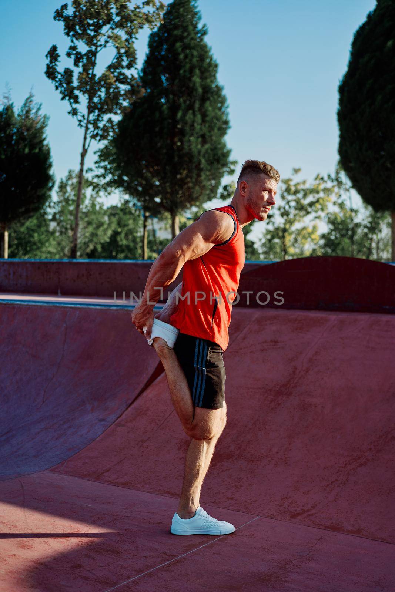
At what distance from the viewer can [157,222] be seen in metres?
33.0

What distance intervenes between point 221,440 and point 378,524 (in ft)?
4.47

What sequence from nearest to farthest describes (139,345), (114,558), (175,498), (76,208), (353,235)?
(114,558), (175,498), (139,345), (76,208), (353,235)

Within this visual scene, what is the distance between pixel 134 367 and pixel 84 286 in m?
7.07

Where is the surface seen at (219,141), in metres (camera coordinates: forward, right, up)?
(25.02, 1.03, 7.31)

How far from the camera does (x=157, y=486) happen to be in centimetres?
360

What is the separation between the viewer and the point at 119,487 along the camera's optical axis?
3.62 metres

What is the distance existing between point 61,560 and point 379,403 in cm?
249

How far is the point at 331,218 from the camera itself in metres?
37.7

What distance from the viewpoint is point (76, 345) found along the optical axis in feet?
20.2

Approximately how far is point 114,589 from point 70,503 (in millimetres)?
1184

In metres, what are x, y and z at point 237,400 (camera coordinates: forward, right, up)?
(4.37, 0.33, -0.86)

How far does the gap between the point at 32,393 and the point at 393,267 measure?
14.0 feet

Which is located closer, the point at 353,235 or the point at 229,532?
the point at 229,532

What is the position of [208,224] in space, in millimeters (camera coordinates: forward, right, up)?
(2580, 54, 349)

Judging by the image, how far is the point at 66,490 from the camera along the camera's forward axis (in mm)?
3525

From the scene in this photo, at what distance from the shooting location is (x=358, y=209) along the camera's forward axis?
113ft

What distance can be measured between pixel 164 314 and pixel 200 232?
50 centimetres

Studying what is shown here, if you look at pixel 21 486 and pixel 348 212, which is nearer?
pixel 21 486

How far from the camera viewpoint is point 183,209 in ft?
82.9

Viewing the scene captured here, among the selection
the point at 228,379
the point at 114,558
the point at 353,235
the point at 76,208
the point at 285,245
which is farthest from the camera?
the point at 353,235

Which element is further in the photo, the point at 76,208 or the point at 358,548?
the point at 76,208

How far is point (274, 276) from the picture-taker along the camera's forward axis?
6.59m
